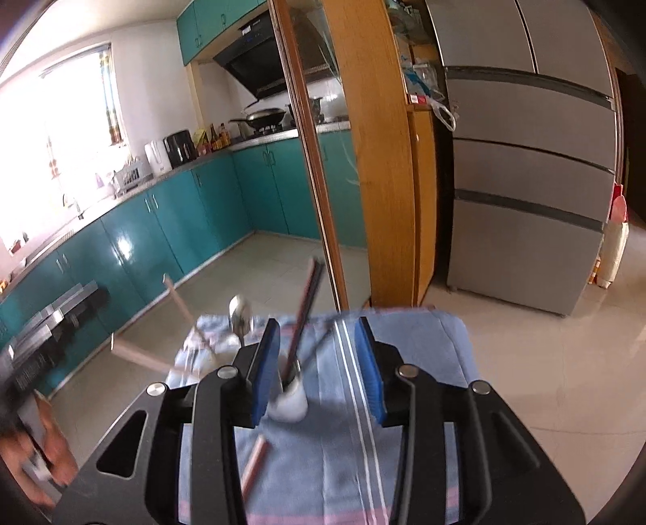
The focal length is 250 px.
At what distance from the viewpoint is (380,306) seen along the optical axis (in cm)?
107.4

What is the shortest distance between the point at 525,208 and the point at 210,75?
2707 mm

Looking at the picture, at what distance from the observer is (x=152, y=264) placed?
1.431 m

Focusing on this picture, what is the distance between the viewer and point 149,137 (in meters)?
1.571

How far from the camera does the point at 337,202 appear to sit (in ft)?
4.711

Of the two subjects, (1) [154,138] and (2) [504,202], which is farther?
(1) [154,138]

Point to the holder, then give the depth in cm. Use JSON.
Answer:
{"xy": [289, 402], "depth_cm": 25.6}

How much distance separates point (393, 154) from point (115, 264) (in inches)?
65.34

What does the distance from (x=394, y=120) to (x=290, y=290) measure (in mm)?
1019

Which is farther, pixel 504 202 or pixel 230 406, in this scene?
pixel 504 202

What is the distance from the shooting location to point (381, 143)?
67.8 centimetres

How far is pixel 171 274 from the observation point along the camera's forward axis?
5.131ft

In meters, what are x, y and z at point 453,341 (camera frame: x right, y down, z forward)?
(0.221, 0.130, 0.353)

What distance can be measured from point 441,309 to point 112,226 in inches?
75.16

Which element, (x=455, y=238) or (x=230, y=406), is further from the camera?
(x=455, y=238)

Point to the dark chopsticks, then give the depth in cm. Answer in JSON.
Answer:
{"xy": [306, 306], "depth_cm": 25.3}

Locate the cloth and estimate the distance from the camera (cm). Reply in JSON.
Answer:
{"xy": [350, 451], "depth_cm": 25.0}

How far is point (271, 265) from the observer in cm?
162.5

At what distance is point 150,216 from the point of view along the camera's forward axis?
4.440 feet

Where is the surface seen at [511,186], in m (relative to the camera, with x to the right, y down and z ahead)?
(0.707, -0.282, 0.681)
